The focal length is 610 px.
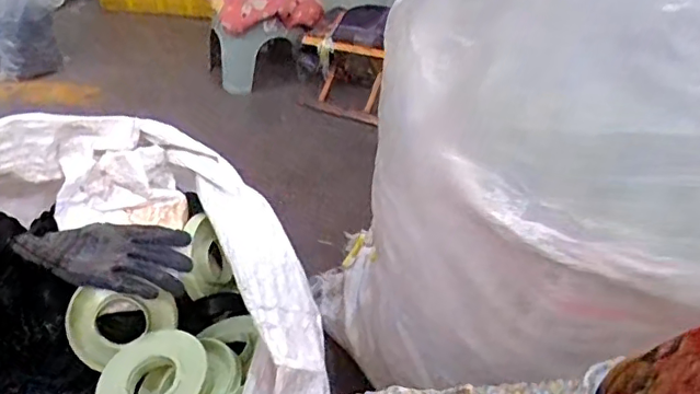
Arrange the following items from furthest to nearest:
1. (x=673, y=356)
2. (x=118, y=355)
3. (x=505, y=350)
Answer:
(x=118, y=355), (x=505, y=350), (x=673, y=356)

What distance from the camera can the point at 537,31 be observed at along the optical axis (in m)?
0.48

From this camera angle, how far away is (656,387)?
36.2cm

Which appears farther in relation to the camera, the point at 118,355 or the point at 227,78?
the point at 227,78

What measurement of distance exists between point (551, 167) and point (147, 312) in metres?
0.49

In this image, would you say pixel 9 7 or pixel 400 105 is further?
pixel 9 7

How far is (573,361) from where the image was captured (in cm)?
57.2

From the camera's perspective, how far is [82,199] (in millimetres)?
805

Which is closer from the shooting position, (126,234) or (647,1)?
(647,1)

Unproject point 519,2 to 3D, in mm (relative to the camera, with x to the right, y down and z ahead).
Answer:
(123, -142, 472)

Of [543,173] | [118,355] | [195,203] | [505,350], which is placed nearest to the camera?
[543,173]

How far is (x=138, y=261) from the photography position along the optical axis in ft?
2.37

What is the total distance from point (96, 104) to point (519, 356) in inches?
81.76

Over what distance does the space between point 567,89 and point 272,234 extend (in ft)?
1.24

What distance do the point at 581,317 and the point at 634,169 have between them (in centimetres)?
14.4

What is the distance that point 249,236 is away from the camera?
2.318 ft

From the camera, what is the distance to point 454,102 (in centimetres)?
58.4

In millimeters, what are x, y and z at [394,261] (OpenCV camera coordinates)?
(59, 86, 820)

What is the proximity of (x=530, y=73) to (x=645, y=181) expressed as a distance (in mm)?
119

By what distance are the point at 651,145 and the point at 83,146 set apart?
663mm

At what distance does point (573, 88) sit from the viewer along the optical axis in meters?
0.49

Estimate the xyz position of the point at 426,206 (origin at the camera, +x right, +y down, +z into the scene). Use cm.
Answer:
(8.0, 1.1, 66.1)

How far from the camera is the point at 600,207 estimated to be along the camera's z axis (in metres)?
0.51
